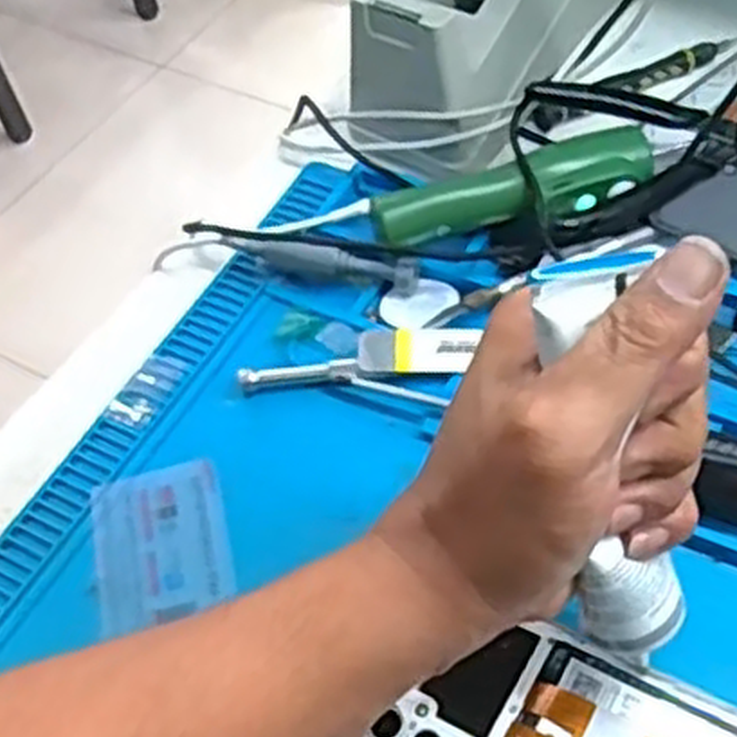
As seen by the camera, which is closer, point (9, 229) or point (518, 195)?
point (518, 195)

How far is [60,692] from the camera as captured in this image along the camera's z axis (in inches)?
12.72

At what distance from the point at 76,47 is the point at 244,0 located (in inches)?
12.89

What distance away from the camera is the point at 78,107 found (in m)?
1.952

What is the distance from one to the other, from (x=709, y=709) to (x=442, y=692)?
95mm

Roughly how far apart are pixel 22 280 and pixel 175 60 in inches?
20.73

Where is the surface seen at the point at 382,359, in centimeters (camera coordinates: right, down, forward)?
(0.7, -0.4, 48.3)

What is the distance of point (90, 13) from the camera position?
209.0cm

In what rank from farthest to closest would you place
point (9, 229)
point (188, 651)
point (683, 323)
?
point (9, 229), point (188, 651), point (683, 323)

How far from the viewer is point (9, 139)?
1.873 m

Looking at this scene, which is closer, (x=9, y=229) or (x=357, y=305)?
(x=357, y=305)

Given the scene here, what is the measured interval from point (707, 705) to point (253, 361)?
253mm

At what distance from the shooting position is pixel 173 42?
6.583ft

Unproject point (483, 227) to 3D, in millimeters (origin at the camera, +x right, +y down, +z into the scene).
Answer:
(56, -67, 514)

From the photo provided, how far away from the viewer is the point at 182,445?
1.578ft

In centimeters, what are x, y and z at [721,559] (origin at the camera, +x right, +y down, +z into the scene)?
(13.8, 7.5, 41.1)

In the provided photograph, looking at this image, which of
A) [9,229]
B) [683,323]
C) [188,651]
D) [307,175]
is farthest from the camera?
[9,229]

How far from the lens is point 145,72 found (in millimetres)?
1977

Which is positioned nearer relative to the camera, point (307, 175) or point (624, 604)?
point (624, 604)

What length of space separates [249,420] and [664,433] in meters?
0.217

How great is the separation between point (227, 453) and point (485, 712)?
165 millimetres

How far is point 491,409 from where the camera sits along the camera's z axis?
30.0cm

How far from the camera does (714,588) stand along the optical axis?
40.2cm
